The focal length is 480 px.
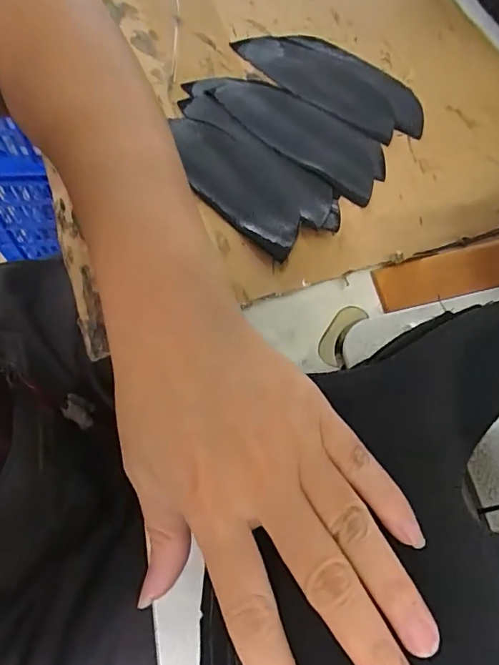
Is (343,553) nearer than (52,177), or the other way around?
(343,553)

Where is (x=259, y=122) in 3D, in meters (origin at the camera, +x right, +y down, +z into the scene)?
(0.007, -0.144, 0.331)

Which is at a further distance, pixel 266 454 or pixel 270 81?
pixel 270 81

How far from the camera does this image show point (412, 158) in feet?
1.070

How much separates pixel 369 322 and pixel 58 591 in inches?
11.71

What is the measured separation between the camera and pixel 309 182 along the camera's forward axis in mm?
313

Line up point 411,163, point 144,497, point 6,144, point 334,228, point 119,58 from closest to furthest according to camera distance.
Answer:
point 144,497 < point 119,58 < point 334,228 < point 411,163 < point 6,144

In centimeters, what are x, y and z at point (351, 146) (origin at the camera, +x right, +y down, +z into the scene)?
(6.9, -12.5, 32.7)

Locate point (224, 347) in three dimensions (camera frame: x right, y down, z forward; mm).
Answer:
(-9, 6, 178)

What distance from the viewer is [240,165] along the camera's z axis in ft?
1.048

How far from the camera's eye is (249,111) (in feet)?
1.100

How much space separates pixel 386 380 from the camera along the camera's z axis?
0.652 feet

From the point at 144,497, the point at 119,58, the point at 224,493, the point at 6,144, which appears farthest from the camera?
the point at 6,144

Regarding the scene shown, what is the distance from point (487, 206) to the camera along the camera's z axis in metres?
0.309

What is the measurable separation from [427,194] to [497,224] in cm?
4.8

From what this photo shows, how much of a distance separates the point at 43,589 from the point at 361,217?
1.136 feet

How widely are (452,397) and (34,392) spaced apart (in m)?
0.327

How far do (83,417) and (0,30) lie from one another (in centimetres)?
29.0

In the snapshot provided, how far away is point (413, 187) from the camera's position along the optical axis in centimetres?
31.1

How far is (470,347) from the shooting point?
19.8 centimetres

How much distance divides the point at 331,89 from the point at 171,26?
14.2cm

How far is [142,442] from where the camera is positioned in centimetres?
18.0

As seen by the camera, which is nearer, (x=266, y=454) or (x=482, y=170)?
(x=266, y=454)
